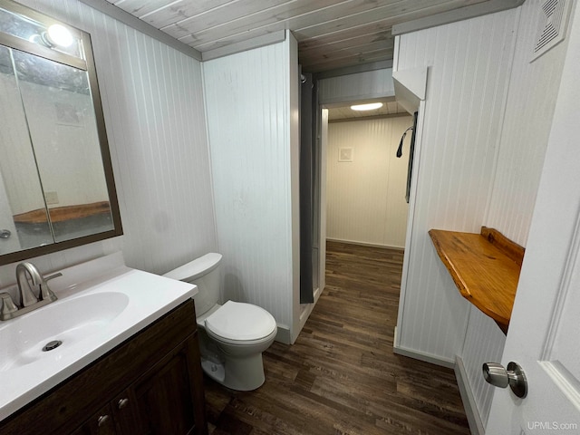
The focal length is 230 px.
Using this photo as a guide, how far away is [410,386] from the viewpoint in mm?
1513

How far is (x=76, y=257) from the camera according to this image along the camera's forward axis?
113cm

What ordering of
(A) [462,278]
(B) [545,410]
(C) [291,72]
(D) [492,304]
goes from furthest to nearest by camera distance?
1. (C) [291,72]
2. (A) [462,278]
3. (D) [492,304]
4. (B) [545,410]

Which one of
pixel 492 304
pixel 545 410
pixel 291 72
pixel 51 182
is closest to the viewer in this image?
pixel 545 410

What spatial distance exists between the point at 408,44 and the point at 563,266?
1.51 m

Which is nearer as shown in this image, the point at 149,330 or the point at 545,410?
the point at 545,410

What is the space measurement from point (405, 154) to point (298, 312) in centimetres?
296

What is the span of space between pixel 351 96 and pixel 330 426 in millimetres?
2339

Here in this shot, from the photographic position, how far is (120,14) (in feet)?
4.00

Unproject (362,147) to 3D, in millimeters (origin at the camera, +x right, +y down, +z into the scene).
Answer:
(1225, -1179, 3857)

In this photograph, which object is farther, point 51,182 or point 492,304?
point 51,182

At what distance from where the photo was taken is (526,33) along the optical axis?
1.10 metres

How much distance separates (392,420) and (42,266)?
195 centimetres

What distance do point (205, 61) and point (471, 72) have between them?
67.9 inches

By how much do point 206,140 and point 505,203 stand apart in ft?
6.40

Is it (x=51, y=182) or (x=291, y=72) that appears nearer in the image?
(x=51, y=182)

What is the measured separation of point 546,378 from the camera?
40 centimetres

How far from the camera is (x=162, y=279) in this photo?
115cm

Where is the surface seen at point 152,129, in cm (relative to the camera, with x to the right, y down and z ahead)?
(-85, -55, 142)

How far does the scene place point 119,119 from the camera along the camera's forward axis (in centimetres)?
126

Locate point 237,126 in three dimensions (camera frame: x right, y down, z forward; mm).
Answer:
(-382, -667, 1683)

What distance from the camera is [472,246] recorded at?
121cm

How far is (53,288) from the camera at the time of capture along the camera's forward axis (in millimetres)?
1034
